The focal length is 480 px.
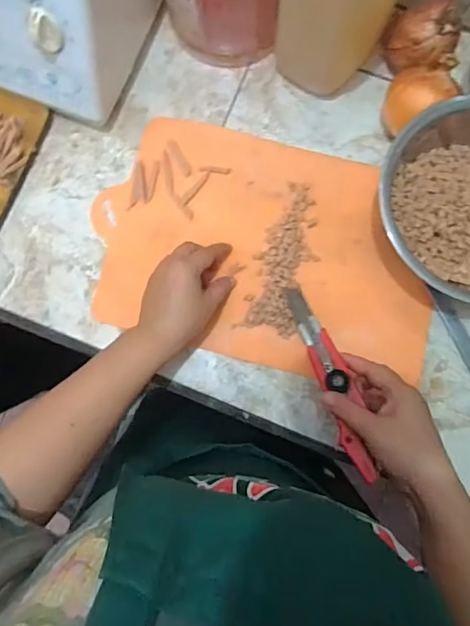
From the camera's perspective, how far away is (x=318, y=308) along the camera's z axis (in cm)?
51.4

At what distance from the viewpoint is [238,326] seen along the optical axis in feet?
1.668

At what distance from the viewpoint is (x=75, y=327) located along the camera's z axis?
510 mm

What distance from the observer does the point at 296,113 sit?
1.725 ft

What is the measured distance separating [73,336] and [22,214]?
0.152 meters

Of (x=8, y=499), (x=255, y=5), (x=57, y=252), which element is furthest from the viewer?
(x=57, y=252)

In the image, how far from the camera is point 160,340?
0.426m

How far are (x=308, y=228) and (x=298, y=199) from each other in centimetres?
3.4

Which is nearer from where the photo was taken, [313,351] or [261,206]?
[313,351]

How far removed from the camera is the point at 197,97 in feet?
1.729

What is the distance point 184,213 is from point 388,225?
0.214m

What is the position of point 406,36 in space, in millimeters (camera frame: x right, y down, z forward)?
(174, -286, 471)

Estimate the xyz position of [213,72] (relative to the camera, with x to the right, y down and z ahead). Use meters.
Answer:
(-0.025, -0.276, 0.522)

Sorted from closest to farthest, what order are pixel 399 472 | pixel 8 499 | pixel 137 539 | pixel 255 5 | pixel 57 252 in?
pixel 137 539, pixel 8 499, pixel 399 472, pixel 255 5, pixel 57 252

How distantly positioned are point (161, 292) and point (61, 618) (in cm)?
28.1

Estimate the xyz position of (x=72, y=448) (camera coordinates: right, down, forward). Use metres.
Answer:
(-0.125, 0.101, 0.371)

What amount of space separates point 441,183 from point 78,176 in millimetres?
387

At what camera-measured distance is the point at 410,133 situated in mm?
434

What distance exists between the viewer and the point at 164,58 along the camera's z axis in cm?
52.6

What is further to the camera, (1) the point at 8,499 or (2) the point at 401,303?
(2) the point at 401,303

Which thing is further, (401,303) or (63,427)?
(401,303)

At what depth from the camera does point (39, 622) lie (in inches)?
7.90

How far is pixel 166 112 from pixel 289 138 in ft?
0.477
